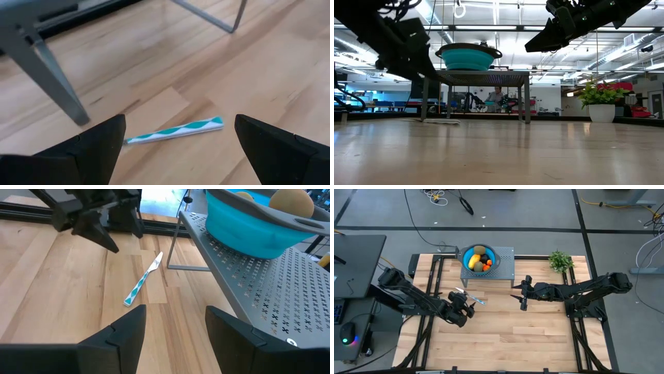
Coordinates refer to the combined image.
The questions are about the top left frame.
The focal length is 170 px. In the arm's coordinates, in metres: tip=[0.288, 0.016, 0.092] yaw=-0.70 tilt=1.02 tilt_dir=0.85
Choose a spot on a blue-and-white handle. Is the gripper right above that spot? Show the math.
Blue-and-white handle: pixel (175, 130)
Spot straight below the gripper: (172, 166)
Error right in the picture: about 0.005 m
Error up in the picture: about 0.039 m
Picture right, in the arm's axes = (cos(yaw), sin(yaw)) = (cos(-0.70), sin(-0.70)) = (0.765, -0.644)
Picture up, in the arm's axes = (-sin(yaw), cos(yaw)) = (0.644, 0.765)
Move = error right * picture right + error up * picture up = 0.005 * (0.765, -0.644) + 0.039 * (0.644, 0.765) = (0.029, 0.027) m
Goal = tip + move = (0.288, 0.016) + (0.029, 0.027) = (0.317, 0.043) m
Length of the move = sqrt(0.029^2 + 0.027^2) = 0.040 m
Lined up (within 0.02 m)? 0.040 >= 0.02, so no
